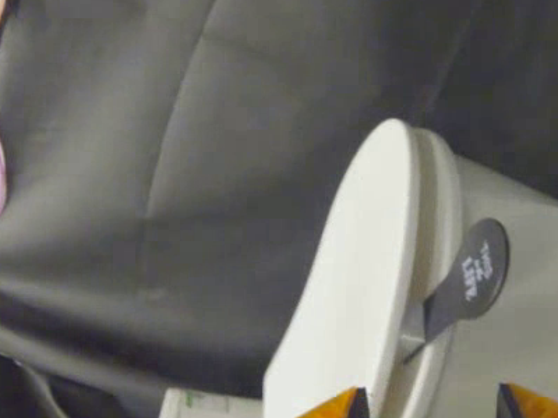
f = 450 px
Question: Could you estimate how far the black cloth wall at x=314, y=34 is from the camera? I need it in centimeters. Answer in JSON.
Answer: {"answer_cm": 52}

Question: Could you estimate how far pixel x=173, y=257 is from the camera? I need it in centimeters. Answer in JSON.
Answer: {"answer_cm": 69}

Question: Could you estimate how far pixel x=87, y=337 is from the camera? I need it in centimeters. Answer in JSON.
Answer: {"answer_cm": 75}

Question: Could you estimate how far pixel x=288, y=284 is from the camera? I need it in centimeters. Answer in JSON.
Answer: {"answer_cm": 68}

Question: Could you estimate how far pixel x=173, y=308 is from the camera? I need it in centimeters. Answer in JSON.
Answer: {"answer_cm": 73}

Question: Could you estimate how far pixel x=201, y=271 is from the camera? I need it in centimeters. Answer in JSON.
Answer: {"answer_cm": 69}

